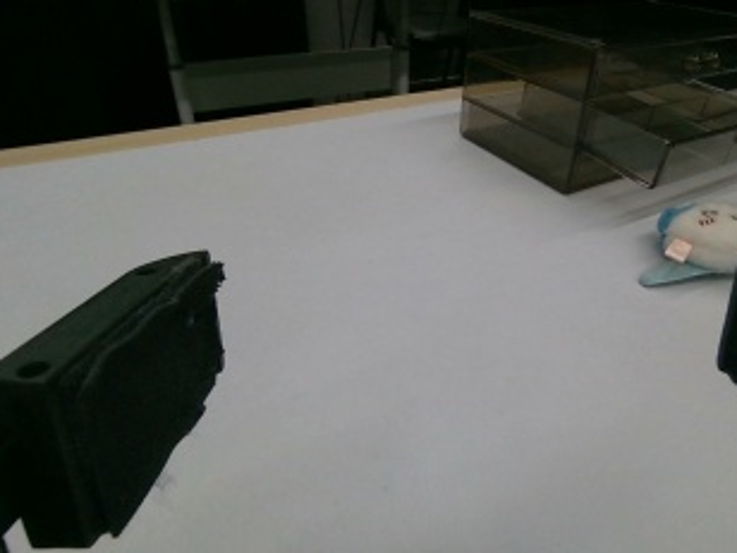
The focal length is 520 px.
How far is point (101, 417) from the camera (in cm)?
6.1
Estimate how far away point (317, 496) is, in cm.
17.9
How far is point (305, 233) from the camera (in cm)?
32.0
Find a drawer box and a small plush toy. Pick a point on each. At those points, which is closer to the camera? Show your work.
Drawer box: at (649, 106), depth ~ 38.1 cm
Small plush toy: at (711, 231), depth ~ 28.7 cm
Compare the depths: 28.7 < 38.1
Closer: small plush toy
